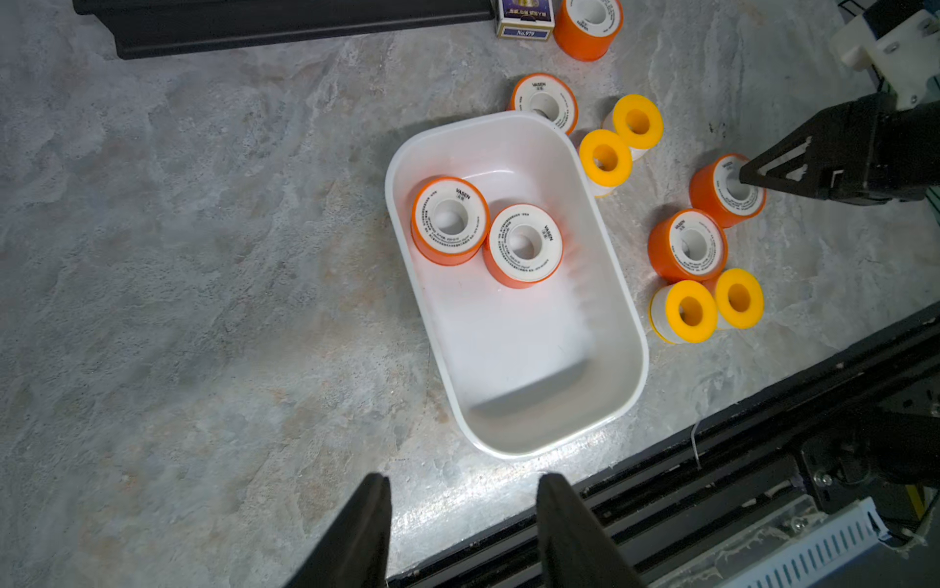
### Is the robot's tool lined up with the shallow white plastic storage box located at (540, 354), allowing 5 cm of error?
no

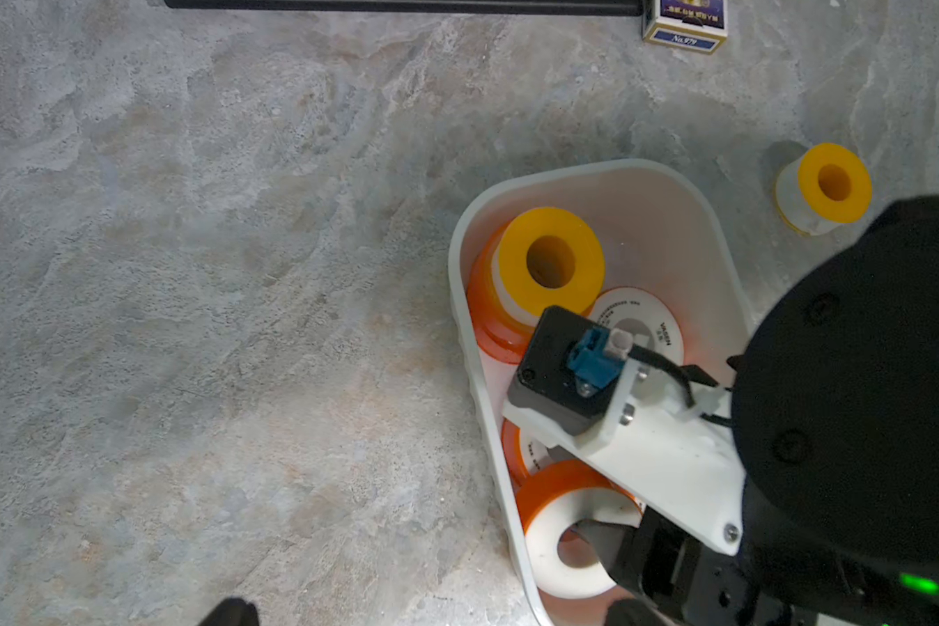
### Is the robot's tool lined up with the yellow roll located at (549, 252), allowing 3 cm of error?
no

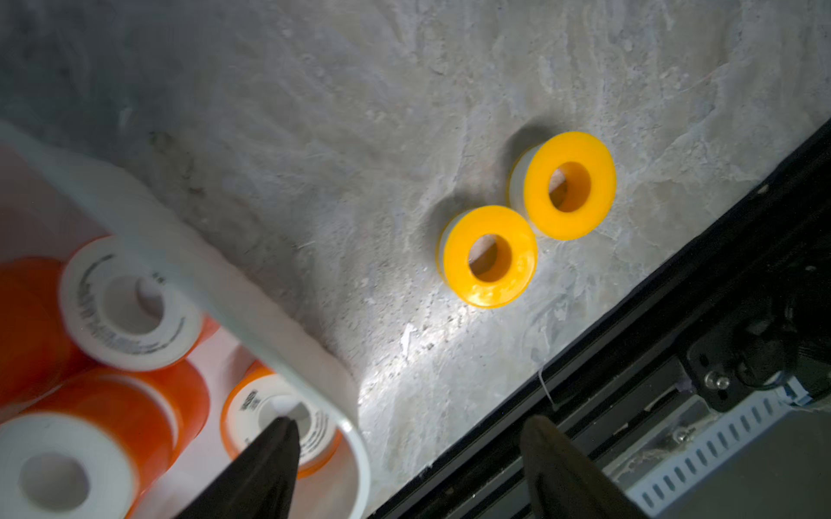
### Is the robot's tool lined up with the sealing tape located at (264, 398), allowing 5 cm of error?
no

